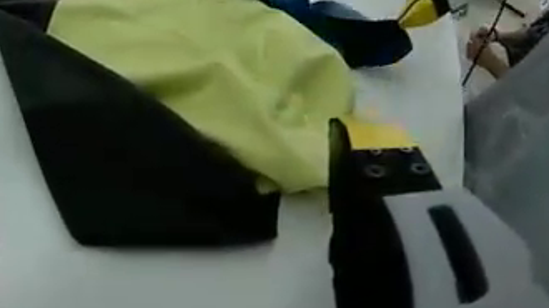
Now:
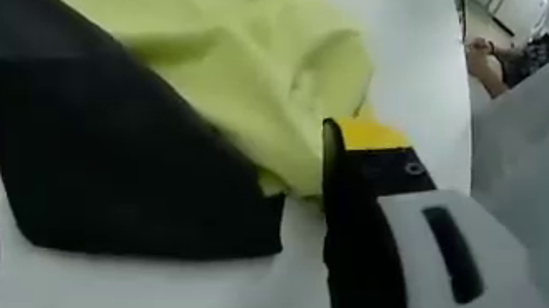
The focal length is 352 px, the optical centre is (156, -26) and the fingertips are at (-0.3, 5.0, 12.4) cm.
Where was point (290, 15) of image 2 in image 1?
[276, 44]
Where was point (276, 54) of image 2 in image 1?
[266, 79]
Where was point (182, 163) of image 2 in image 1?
[189, 173]
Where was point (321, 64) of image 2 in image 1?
[307, 85]
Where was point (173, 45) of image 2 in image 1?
[176, 80]
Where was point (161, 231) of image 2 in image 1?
[175, 225]
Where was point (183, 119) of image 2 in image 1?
[188, 139]
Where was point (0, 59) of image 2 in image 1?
[34, 106]
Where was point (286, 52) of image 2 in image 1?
[275, 77]
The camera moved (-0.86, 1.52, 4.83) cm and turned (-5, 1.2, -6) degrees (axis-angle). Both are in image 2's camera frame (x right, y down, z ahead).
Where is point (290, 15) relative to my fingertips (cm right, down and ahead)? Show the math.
Match in image 1: (276, 44)
Lens distortion: small
With the camera's turn undone = (276, 44) rotated by (5, -1.2, 6) degrees = (260, 24)
Disparity in x = 260 - 290 = -30 px
Pixels from centre = 260 - 156 = 104 px
Depth = (focal length × move right - pixels from centre × move ahead) / disparity = (352 × (-0.86) - 104 × 4.83) / (-30) = (-302.72 - 502.32) / (-30) = -805.04 / (-30) = 26.8 cm
Right of the camera ≈ 10.8 cm
Down from the camera ≈ 3.3 cm
From the fingertips = (right, down, depth) - fingertips = (10.8, 3.3, 26.8) - (-0.3, 5.0, 12.4) = (11.1, -1.7, 14.4) cm
Between the fingers? no
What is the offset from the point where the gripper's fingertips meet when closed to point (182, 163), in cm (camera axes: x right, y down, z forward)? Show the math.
Match in image 1: (189, 173)
Lens distortion: too large to triangulate
Depth ≈ 15.0 cm
Right of the camera ≈ 1.2 cm
Down from the camera ≈ 9.0 cm
From the fingertips = (right, down, depth) - fingertips = (1.2, 9.0, 15.0) - (-0.3, 5.0, 12.4) = (1.5, 4.0, 2.6) cm
Between the fingers? no
